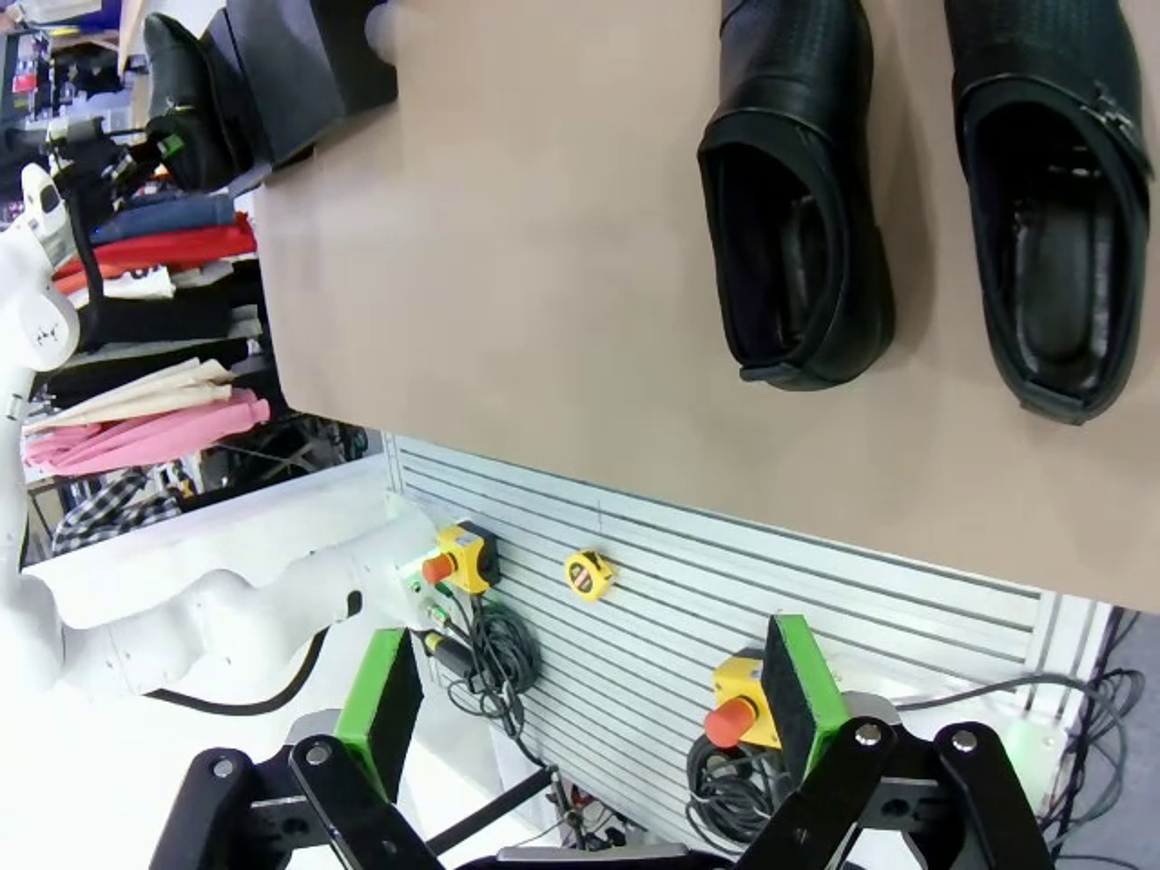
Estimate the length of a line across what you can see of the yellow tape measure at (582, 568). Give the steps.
Real size ≈ 6.1 cm
Opposite edges: (570, 556), (606, 592)
Size in pixels = √((606 - 570)² + (592 - 556)²) = 51 px
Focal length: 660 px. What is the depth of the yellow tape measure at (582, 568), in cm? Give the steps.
Distance = focal length × real size / size in pixels = 660 × 6.1 / 51 = 78.9 cm
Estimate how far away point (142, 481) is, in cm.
261.8
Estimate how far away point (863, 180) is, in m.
0.27
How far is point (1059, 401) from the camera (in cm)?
18.5
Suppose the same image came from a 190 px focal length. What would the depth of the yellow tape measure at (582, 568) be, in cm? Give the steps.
Distance = focal length × real size / size in pixels = 190 × 6.1 / 51 = 22.7 cm
